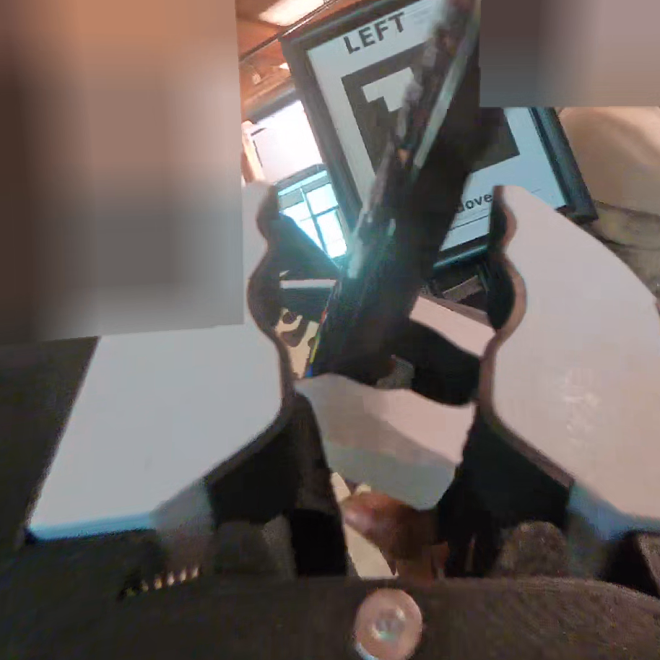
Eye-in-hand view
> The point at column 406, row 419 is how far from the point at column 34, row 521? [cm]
10.3
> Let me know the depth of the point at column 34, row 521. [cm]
7.0
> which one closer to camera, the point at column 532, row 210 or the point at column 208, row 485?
point at column 208, row 485
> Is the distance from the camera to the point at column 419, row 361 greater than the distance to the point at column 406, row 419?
yes
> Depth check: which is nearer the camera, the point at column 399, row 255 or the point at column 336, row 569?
point at column 399, row 255
